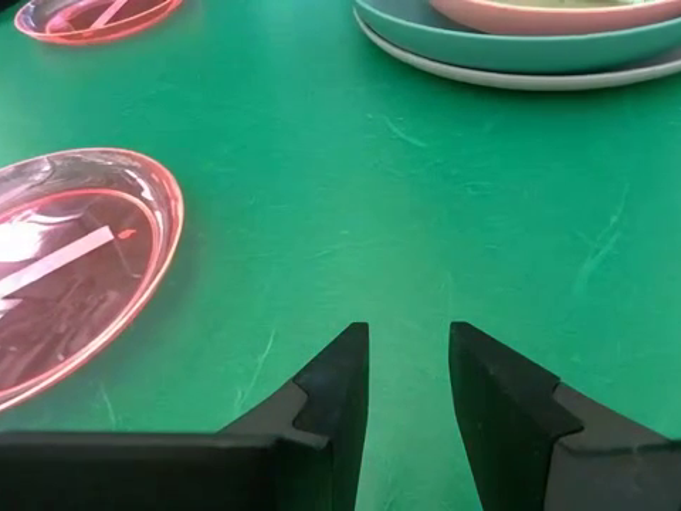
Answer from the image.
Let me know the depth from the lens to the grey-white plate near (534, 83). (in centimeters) 22.7 centimeters
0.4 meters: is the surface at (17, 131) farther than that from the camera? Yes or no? no
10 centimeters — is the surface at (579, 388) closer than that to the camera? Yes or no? no
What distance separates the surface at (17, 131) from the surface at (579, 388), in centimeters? 35.0 centimeters
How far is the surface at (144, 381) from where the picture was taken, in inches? 6.7 inches
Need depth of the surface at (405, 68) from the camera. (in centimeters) 28.5 centimeters
